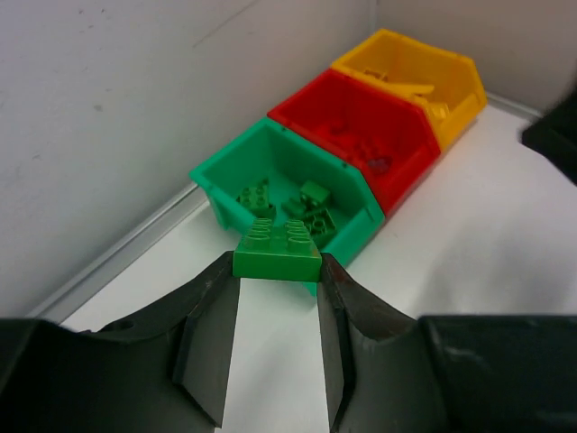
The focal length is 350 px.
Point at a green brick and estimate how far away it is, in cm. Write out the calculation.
Pixel: (315, 196)
Endpoints: (300, 188), (328, 204)
Span in the image = sqrt((328 - 300)^2 + (204 - 188)^2) = 32 px
True span ≈ 3.6 cm
Depth = focal length * true span / span in the image = 350 * 3.6 / 32 = 39.4 cm
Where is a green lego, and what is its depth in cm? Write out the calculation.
Pixel: (269, 253)
Endpoints: (238, 247), (318, 252)
Span in the image = sqrt((318 - 238)^2 + (252 - 247)^2) = 80 px
True span ≈ 3.0 cm
Depth = focal length * true span / span in the image = 350 * 3.0 / 80 = 13.1 cm
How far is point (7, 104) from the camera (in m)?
0.304
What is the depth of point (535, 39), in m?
0.489
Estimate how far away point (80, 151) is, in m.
0.371
